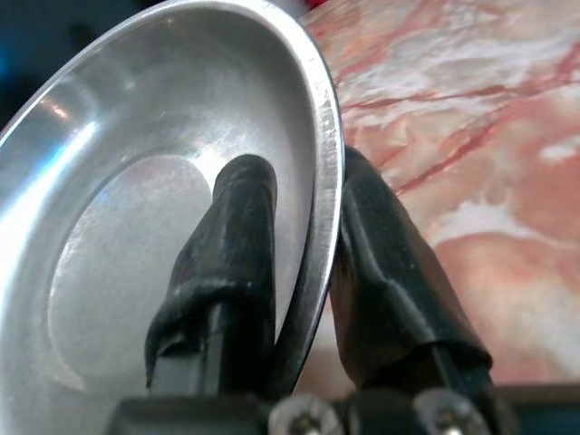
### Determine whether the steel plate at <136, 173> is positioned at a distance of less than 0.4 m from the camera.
Yes.

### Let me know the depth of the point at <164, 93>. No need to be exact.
Approx. 0.16 m.

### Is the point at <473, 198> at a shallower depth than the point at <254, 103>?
No.

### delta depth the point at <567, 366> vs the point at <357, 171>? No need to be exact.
Approx. 0.03 m.

